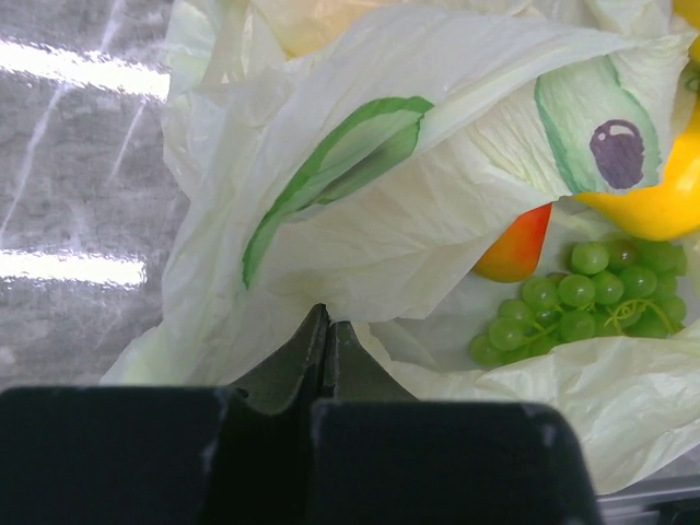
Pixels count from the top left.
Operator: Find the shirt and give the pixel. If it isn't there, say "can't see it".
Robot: can't see it
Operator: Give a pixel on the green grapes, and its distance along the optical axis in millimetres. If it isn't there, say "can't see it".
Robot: 580,301, 234 millimetres
